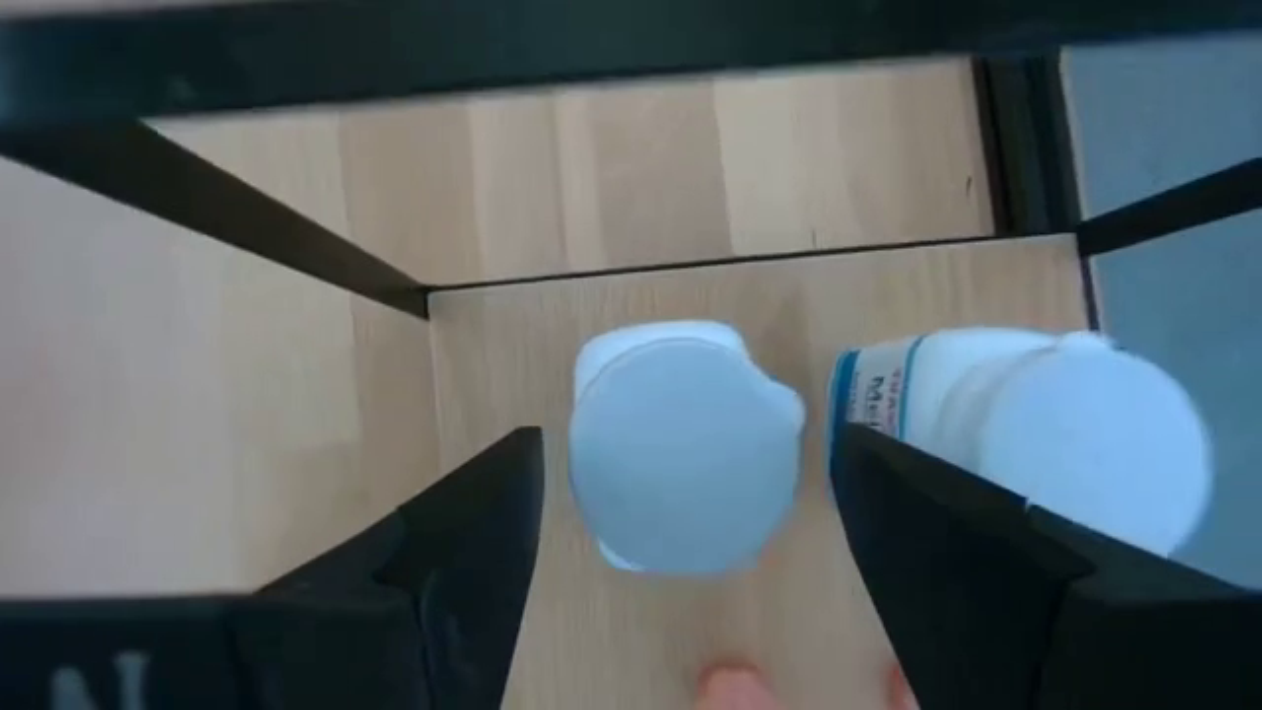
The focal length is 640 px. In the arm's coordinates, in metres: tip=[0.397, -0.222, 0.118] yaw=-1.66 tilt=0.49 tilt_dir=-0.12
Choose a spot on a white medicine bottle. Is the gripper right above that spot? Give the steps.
White medicine bottle: pixel (681, 444)
Spot straight below the gripper: (688, 458)
Gap right in the picture ≈ -0.001 m
Gap up in the picture ≈ 0.002 m
Picture right, in the arm's axes = (cos(yaw), sin(yaw)) = (cos(-1.66), sin(-1.66)) = (-0.089, -0.996)
Picture up, in the arm's axes = (-sin(yaw), cos(yaw)) = (0.996, -0.089)
Move = gap right × picture right + gap up × picture up = -0.001 × (-0.089, -0.996) + 0.002 × (0.996, -0.089) = (0.002, 0.001) m
New position = tip + move = (0.397, -0.222) + (0.002, 0.001) = (0.399, -0.221) m
Length of the move = √(0.002² + 0.001²) = 0.002 m
Lined up (within 0.02 m)? 0.002 < 0.02, so yes
